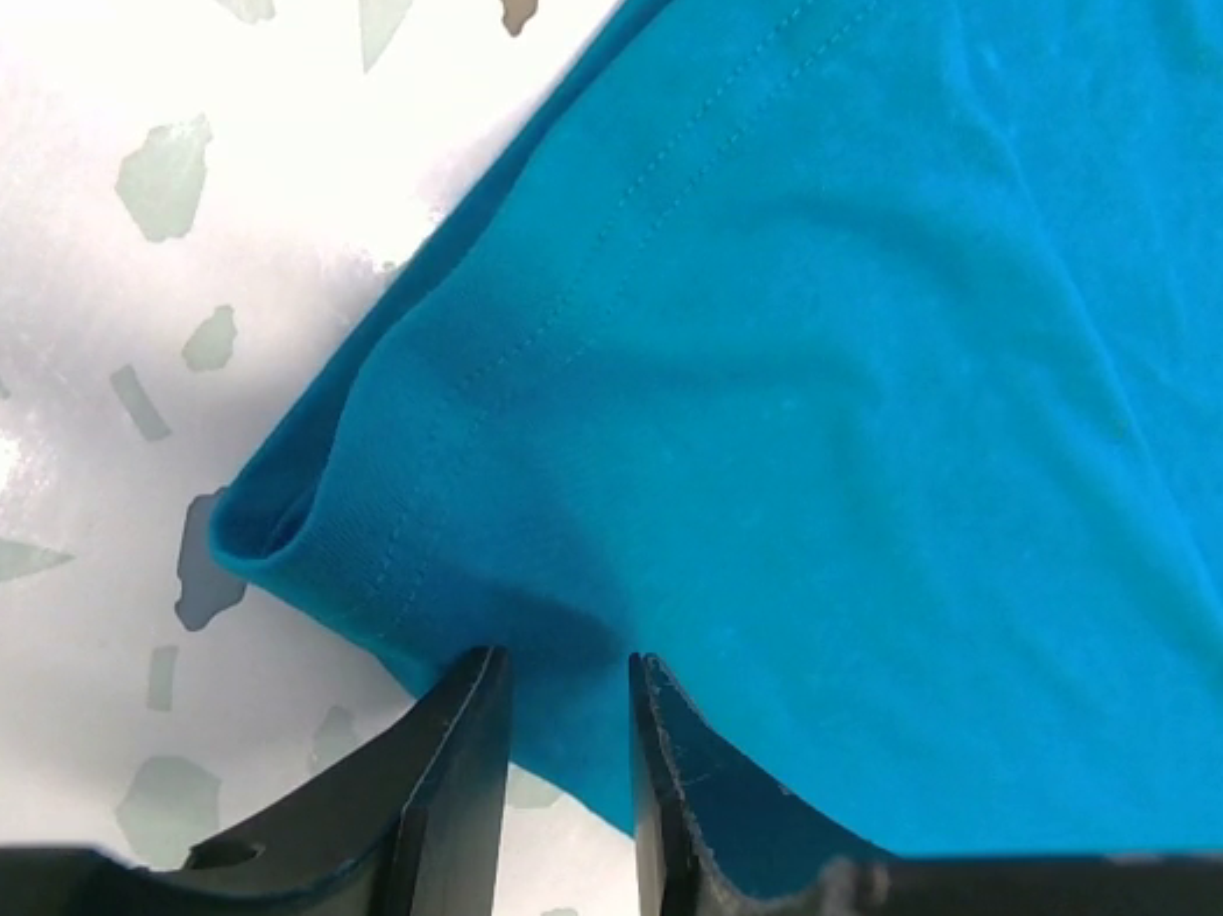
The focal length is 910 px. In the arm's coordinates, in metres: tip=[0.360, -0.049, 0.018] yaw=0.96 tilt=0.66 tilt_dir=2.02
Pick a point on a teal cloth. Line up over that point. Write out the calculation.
Teal cloth: at (872, 360)
Where the gripper would land: (549, 649)
Gap right in the picture ≈ 0.059 m
Gap up in the picture ≈ 0.048 m
Picture right, in the arm's axes = (cos(yaw), sin(yaw)) = (cos(0.96), sin(0.96)) = (0.574, 0.819)
Picture up, in the arm's axes = (-sin(yaw), cos(yaw)) = (-0.819, 0.574)
Move = gap right × picture right + gap up × picture up = 0.059 × (0.574, 0.819) + 0.048 × (-0.819, 0.574) = (-0.005, 0.076) m
New position = tip + move = (0.360, -0.049) + (-0.005, 0.076) = (0.355, 0.027) m
Length of the move = √((-0.005)² + 0.076²) = 0.076 m
Lined up before moving (within 0.02 m)? 0.076 ≥ 0.02, so no
